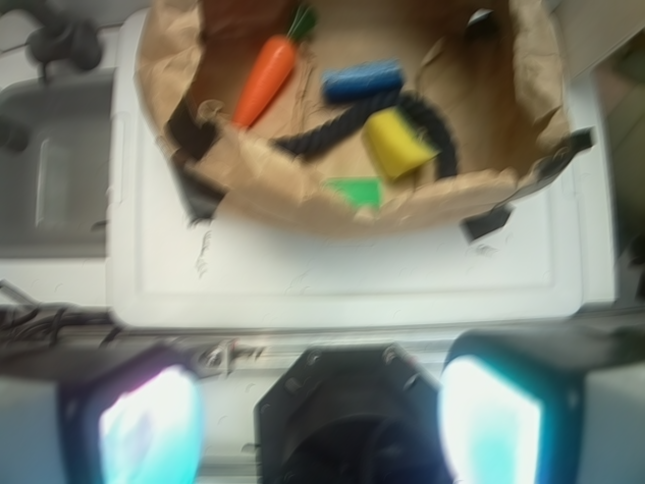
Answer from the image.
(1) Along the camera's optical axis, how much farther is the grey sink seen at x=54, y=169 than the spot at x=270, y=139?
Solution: 4.5 cm
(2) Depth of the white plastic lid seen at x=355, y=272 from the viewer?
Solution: 28.7 cm
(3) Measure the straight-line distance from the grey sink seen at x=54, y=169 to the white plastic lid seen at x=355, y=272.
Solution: 33.5 cm
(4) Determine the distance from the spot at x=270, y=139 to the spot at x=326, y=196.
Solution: 14.5 cm
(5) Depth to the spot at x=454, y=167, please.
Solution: 27.3 cm
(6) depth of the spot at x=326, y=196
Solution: 16.7 cm
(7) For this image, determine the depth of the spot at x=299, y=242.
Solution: 28.9 cm
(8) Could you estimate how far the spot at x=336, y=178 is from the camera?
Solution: 28.6 cm
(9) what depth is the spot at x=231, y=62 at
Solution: 29.2 cm
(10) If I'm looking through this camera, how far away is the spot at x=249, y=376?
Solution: 28.6 cm
